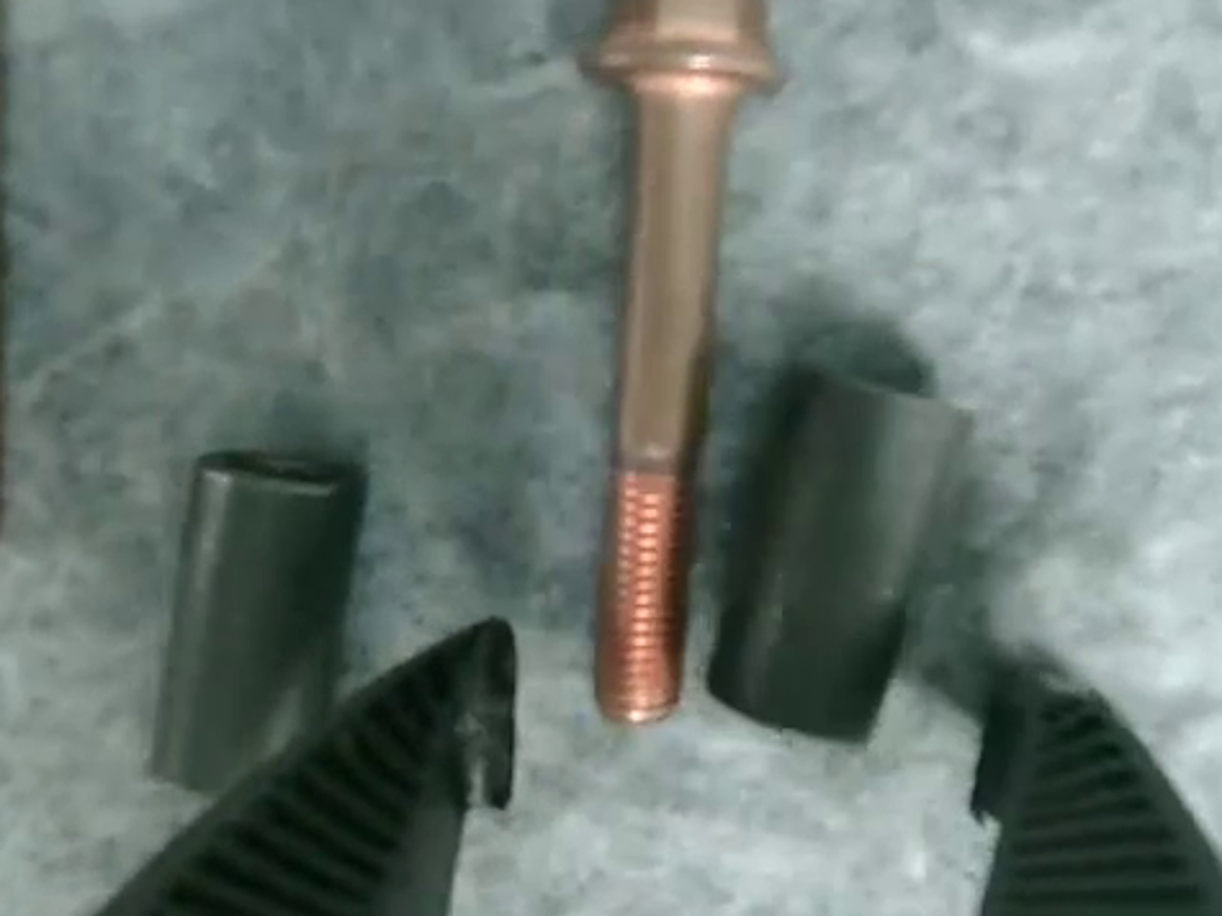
Input: teleop here, will the inner black cylindrical sleeve at pixel (834, 554) fit between the pads at 5 cm open? Write 1 for yes and 0 for no.
Output: 1
Input: Kindly provide the distance between the inner black cylindrical sleeve at pixel (834, 554) and the inner copper-coloured hex-head bolt at pixel (670, 312).
Output: About 2.9 cm.
Input: Tell me how long the inner black cylindrical sleeve at pixel (834, 554) is, end to end.
Output: About 3.4 cm.
Input: What's the distance from my viewpoint to the outer black cylindrical sleeve at pixel (255, 621)?
Output: About 11.8 cm.
